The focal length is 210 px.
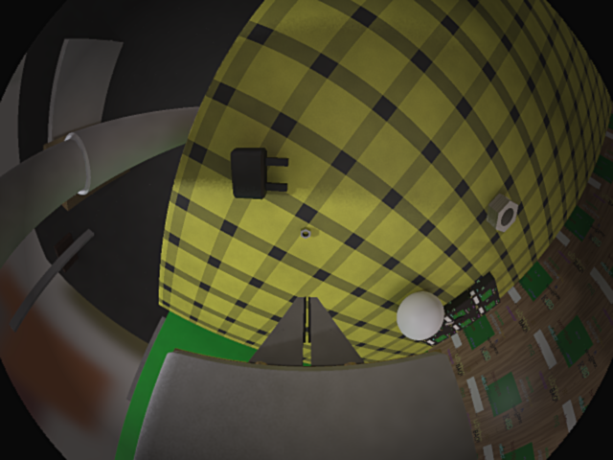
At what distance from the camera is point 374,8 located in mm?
88

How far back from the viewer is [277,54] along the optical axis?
117mm

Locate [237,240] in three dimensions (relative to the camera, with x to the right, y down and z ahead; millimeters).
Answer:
(-74, 11, 212)

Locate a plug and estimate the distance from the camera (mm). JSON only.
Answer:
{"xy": [254, 172], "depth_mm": 155}

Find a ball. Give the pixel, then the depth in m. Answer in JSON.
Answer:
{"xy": [420, 315], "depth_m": 0.206}

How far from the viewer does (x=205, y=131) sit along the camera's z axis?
5.93 inches

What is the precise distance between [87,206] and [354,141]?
2364 millimetres

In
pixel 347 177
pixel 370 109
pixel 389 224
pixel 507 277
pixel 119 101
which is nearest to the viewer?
pixel 370 109

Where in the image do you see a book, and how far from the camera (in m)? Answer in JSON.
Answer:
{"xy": [467, 308], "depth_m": 0.257}

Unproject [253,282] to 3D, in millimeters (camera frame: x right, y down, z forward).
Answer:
(-67, 65, 248)

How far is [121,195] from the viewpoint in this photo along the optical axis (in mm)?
1110

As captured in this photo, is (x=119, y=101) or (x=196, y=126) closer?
(x=196, y=126)

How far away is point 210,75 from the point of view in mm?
747

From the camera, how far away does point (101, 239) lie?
1.369m

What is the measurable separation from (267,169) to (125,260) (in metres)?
2.239

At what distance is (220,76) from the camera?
4.91 inches

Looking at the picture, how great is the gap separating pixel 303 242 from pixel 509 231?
29.3cm

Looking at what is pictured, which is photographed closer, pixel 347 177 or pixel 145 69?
pixel 347 177

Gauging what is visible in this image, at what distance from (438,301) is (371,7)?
316 mm

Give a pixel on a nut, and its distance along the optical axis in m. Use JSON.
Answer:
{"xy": [306, 235], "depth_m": 0.203}

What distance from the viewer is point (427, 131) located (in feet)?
0.471
